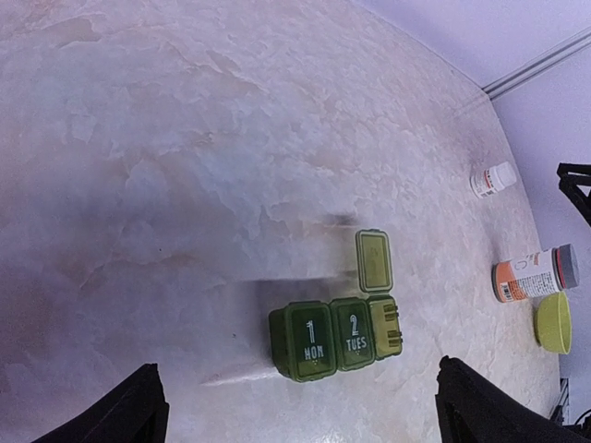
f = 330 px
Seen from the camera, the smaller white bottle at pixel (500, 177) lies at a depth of 36 cm.
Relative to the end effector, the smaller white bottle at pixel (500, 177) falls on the right.
